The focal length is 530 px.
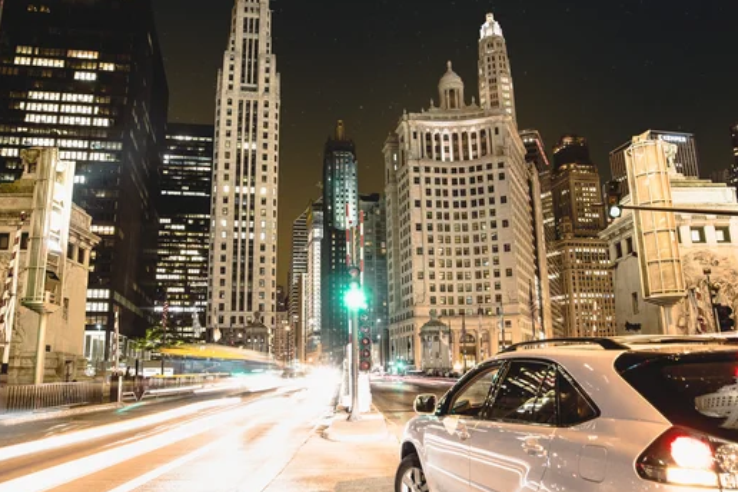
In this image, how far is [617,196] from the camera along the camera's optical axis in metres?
15.8

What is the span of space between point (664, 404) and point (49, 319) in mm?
50079

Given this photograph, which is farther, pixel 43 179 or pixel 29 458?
pixel 43 179

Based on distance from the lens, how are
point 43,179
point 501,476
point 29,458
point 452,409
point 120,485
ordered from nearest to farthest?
point 501,476 < point 452,409 < point 120,485 < point 29,458 < point 43,179

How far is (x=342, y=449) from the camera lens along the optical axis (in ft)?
39.3

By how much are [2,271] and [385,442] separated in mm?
41814

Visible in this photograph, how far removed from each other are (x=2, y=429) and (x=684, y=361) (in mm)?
19828

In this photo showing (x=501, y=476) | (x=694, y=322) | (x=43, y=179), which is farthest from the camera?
(x=694, y=322)

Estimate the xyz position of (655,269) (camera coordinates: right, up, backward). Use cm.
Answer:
(1752, -143, -3312)

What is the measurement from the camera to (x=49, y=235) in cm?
3116

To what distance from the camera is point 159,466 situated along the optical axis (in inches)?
383

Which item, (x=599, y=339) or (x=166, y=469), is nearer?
(x=599, y=339)

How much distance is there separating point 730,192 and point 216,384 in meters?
55.9

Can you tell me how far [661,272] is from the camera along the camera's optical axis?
32.8 metres

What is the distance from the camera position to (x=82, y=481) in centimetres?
840

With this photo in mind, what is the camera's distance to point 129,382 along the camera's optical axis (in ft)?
122

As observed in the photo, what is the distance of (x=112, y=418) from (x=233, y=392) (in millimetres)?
23506

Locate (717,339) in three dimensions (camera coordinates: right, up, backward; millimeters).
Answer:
(2376, -639, -3726)

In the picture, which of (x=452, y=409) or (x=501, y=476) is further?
(x=452, y=409)

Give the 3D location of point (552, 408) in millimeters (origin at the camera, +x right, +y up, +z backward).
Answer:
(1241, -1100, -3652)

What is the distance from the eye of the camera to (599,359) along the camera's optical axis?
11.2ft

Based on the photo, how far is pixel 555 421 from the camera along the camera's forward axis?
3508 mm

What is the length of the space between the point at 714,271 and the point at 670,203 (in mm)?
22042
